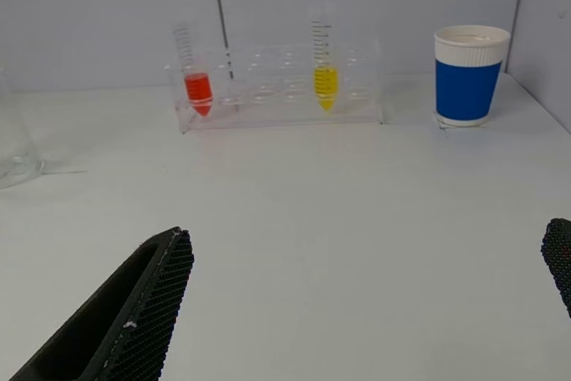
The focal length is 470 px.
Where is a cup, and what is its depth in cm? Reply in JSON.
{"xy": [473, 46], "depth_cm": 45.7}
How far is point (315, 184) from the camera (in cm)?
43.0
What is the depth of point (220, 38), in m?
0.643
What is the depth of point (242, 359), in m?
0.273
